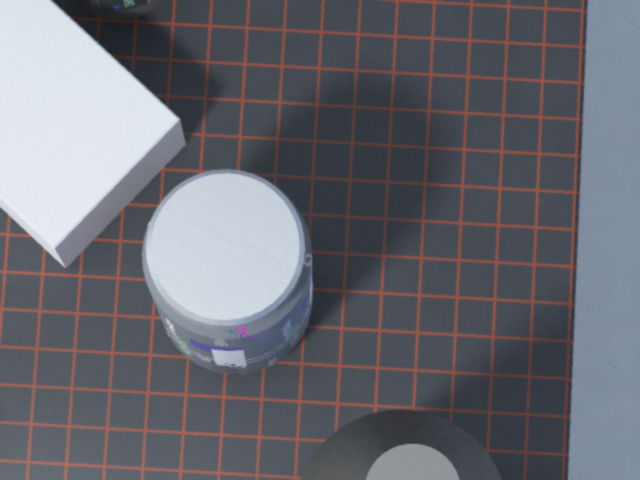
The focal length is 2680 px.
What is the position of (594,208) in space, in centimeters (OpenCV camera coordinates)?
(18.6, -2.1, 181.9)

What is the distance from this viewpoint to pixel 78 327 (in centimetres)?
114.2

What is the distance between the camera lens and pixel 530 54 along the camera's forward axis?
1.162 meters

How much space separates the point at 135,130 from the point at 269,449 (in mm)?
148

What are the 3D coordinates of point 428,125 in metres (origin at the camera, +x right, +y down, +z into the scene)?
(0.047, -0.049, 1.157)

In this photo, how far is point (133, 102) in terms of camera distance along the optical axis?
1104mm

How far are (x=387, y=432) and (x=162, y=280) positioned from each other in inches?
4.94

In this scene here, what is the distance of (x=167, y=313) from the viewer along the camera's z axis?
1.022 m

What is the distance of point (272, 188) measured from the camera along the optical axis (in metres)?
1.011

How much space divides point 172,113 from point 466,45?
141mm

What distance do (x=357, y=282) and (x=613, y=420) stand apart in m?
0.682

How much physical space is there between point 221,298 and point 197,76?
18.3 centimetres

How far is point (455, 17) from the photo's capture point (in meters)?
1.165

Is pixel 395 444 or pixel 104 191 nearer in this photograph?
pixel 395 444

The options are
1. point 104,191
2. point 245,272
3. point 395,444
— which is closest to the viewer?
point 395,444

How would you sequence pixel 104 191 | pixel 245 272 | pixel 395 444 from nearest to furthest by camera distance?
pixel 395 444
pixel 245 272
pixel 104 191

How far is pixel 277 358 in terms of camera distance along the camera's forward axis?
1.123 meters

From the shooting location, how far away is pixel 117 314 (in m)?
1.143

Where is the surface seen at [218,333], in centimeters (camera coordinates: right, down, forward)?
(-3.9, 3.6, 102.0)

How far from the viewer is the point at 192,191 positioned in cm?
101.0

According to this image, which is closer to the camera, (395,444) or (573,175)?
(395,444)

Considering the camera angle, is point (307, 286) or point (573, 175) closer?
point (307, 286)

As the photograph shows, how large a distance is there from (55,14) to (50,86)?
31 millimetres
